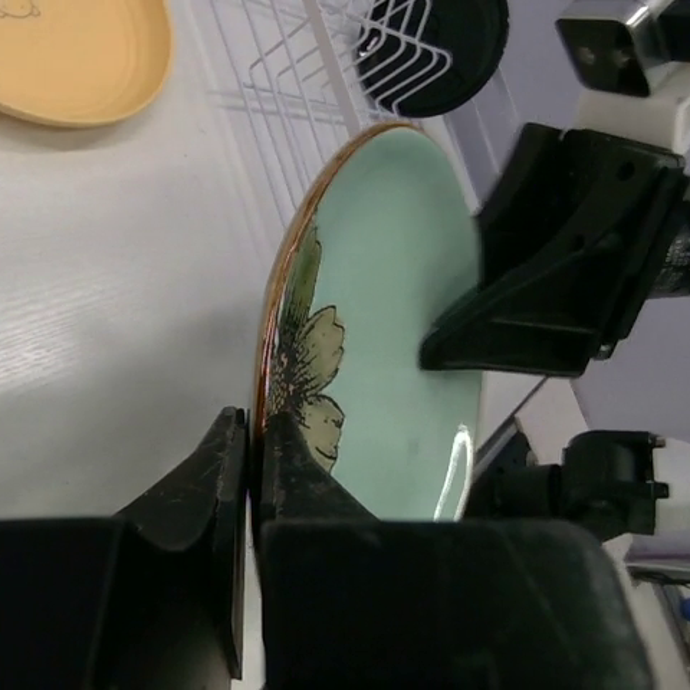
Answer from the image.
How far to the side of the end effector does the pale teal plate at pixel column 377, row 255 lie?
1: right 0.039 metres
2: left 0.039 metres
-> 1
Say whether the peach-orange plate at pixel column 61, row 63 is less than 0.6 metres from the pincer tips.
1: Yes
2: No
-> 1
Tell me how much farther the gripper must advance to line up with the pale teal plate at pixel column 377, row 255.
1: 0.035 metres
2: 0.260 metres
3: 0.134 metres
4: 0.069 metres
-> 4
